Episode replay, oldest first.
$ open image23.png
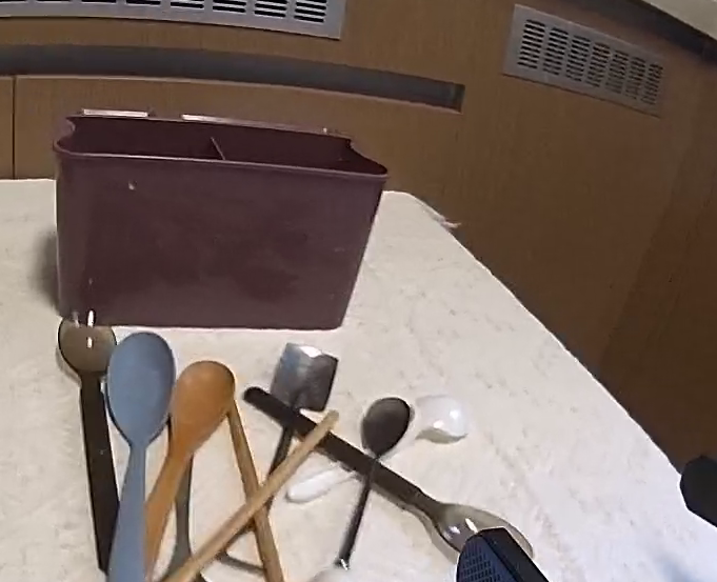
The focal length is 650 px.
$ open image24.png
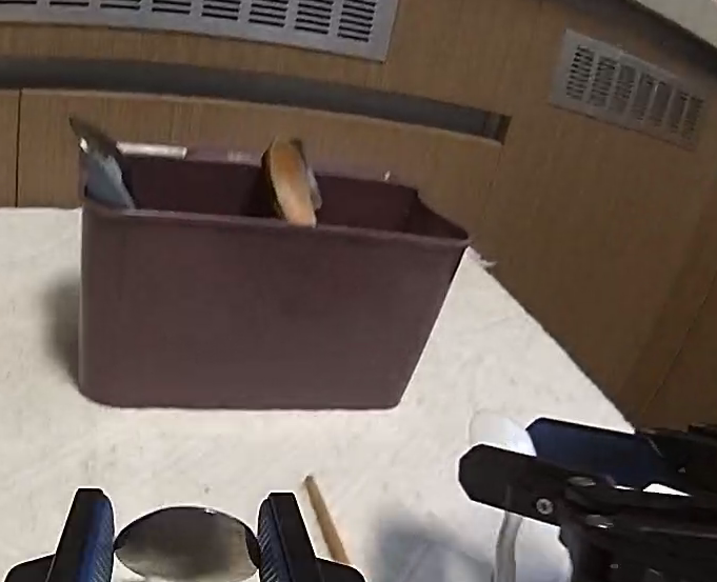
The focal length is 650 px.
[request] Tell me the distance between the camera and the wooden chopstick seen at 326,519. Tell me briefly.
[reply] Roughly 11 inches from the viewpoint.
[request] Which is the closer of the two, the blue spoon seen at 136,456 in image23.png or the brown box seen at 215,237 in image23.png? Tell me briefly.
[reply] Going with the blue spoon.
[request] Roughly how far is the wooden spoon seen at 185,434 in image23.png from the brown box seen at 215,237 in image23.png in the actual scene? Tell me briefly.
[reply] approx 5 inches
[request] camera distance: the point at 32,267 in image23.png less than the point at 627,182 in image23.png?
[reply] Yes
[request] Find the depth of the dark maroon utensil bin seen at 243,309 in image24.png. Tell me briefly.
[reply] 11 inches, roughly.
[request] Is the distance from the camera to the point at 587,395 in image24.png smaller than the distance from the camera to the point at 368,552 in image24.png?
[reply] No
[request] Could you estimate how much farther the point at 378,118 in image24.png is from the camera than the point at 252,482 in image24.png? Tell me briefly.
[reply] About 11 inches.
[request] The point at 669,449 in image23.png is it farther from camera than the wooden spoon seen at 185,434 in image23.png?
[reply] Yes
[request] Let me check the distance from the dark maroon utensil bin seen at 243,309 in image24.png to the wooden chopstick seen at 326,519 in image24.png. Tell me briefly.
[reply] Just about 4 inches.
